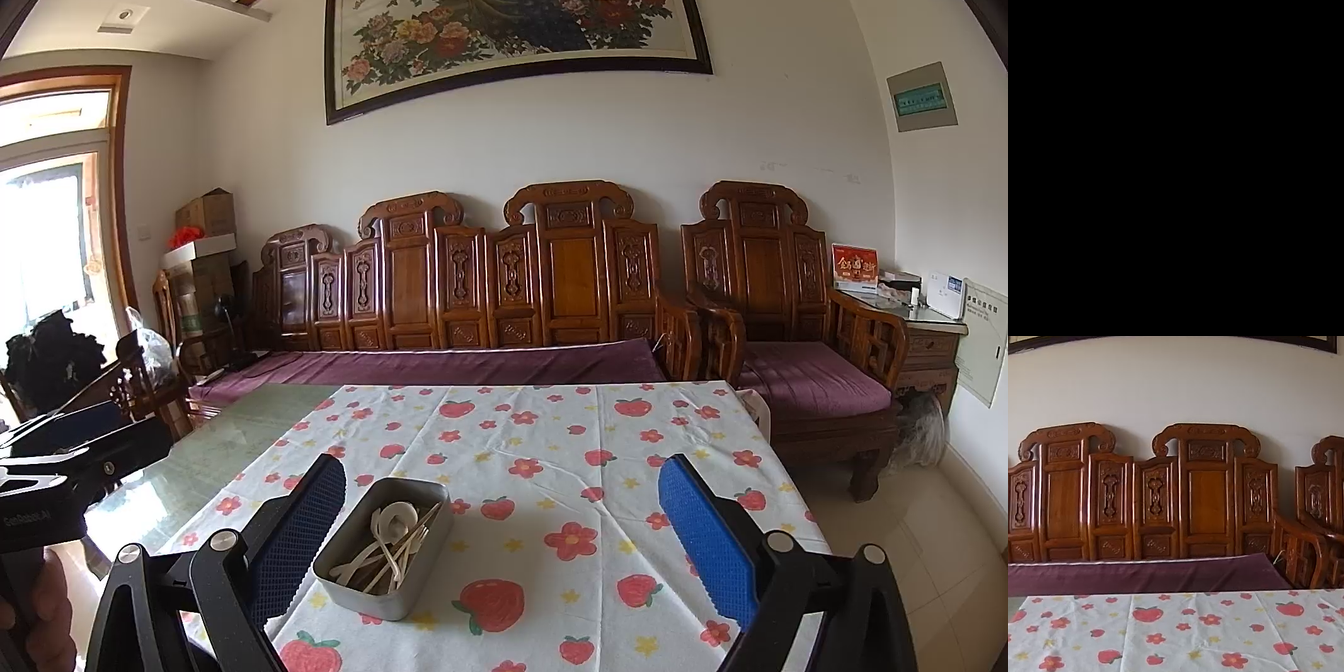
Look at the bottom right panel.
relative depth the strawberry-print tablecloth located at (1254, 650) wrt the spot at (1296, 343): -0.88 m
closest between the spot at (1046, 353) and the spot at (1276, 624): the spot at (1276, 624)
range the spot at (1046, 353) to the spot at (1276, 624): 1.68 m
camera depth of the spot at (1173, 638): 0.68 m
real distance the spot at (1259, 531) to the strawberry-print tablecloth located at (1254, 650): 0.97 m
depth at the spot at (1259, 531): 1.55 m
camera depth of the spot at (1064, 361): 1.54 m
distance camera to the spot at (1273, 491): 1.56 m
